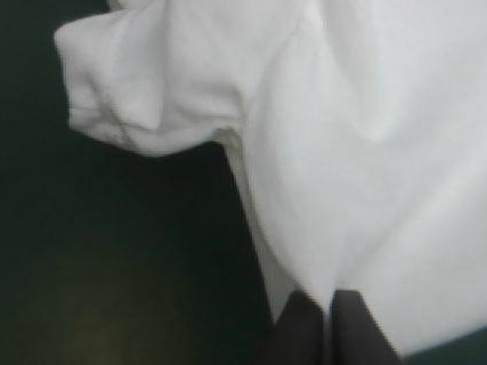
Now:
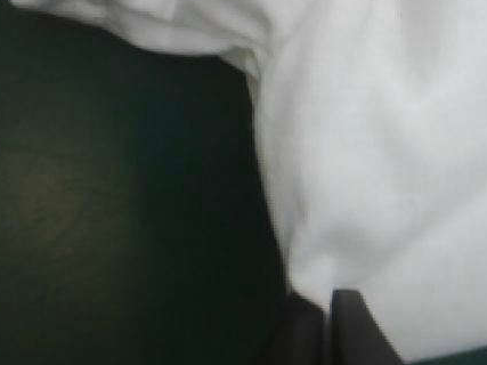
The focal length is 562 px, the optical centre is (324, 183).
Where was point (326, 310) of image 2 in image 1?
on the gripper
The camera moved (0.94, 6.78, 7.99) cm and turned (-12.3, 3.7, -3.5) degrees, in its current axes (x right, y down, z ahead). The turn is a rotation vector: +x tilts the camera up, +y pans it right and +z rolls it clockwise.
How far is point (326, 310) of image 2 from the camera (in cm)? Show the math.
Match in image 1: it moves with the camera, so can't triangulate
Estimated depth ~ 10.5 cm
